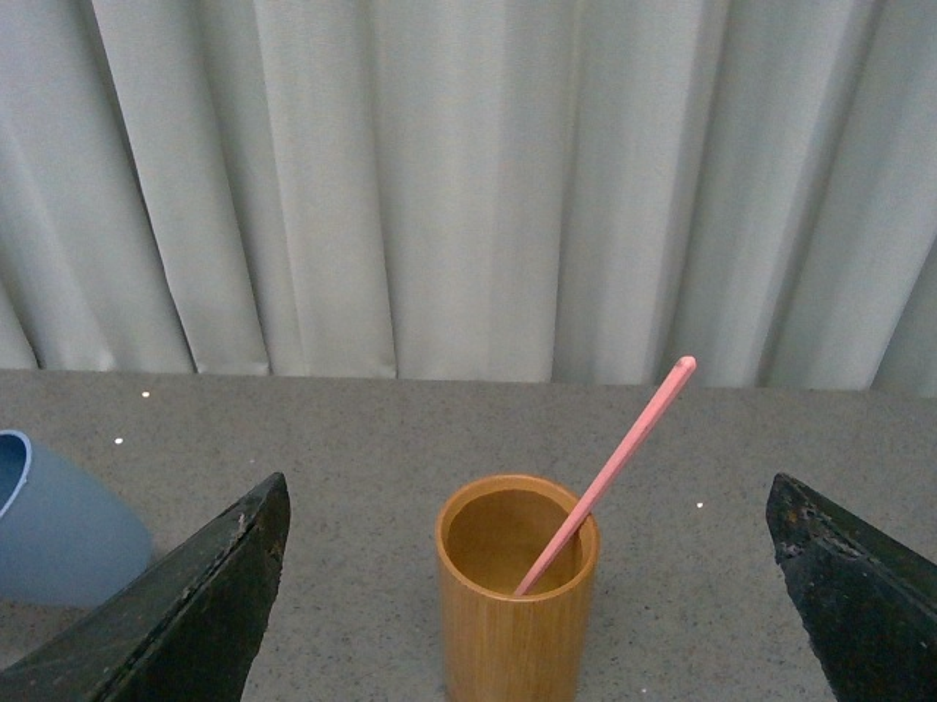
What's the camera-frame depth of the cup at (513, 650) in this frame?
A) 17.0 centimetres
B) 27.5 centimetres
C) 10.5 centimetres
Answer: B) 27.5 centimetres
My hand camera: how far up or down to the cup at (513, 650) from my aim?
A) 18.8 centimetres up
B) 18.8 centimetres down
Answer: B) 18.8 centimetres down
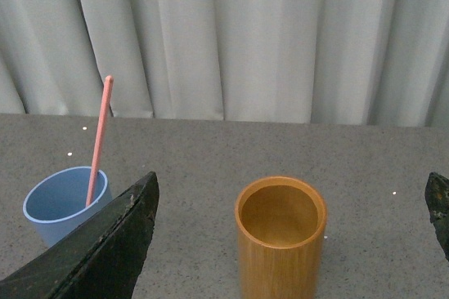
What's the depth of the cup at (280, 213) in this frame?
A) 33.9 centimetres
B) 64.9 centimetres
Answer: A) 33.9 centimetres
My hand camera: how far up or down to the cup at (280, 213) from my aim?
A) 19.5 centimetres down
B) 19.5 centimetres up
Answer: A) 19.5 centimetres down
